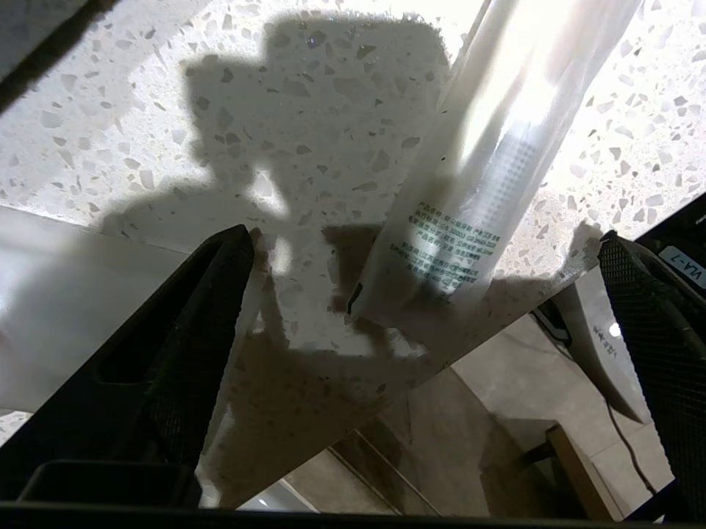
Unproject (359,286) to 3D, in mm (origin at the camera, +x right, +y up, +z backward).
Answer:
(2, -6, -128)

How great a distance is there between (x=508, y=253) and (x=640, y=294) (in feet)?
0.140

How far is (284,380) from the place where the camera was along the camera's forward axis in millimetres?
151

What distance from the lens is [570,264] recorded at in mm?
135

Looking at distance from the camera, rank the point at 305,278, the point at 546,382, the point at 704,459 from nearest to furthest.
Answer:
the point at 704,459 → the point at 305,278 → the point at 546,382

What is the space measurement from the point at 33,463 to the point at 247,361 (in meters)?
0.084

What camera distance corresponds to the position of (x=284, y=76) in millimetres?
121

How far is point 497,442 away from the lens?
1.173 m

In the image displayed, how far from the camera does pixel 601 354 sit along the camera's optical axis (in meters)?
0.841

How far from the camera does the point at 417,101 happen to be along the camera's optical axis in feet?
0.398

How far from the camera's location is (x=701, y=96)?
0.118 meters

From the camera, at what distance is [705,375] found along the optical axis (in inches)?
2.94

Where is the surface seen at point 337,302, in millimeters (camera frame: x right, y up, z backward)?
(-4, -11, -141)

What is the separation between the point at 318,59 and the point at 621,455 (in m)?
1.436

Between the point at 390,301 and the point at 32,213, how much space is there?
0.327 ft

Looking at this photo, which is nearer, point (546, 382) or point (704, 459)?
point (704, 459)

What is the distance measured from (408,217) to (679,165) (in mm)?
77

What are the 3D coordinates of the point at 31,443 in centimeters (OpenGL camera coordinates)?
(-4.4, -2.5, -6.9)

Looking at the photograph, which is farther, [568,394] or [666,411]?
[568,394]

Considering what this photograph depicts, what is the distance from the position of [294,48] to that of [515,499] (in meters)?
1.222

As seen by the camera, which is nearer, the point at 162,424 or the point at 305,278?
the point at 162,424

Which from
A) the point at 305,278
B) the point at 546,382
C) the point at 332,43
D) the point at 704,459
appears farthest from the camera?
the point at 546,382

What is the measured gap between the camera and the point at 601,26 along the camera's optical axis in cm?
11.2
